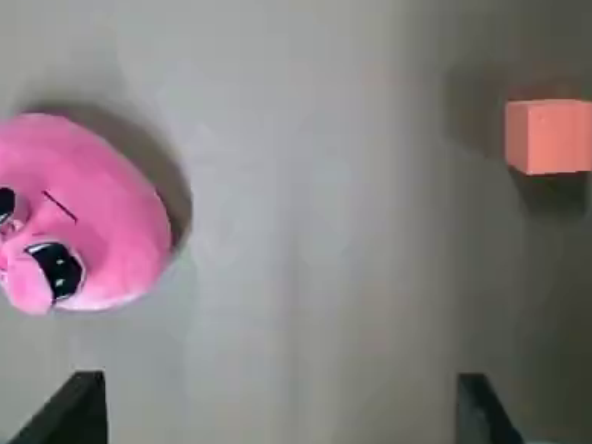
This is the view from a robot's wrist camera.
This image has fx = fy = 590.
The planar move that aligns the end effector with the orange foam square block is 20.6cm right and 5.8cm up.
